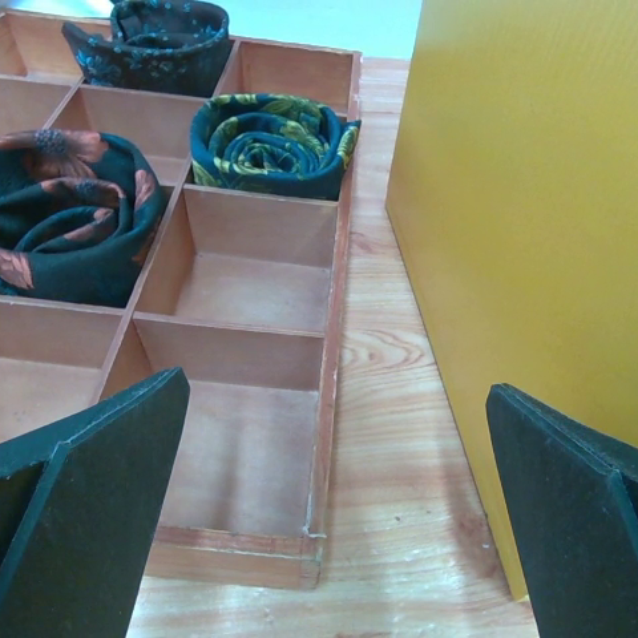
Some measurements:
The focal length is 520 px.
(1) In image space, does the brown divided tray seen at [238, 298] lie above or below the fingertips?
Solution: above
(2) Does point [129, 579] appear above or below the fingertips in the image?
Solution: below
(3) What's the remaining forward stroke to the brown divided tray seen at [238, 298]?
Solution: about 109 mm
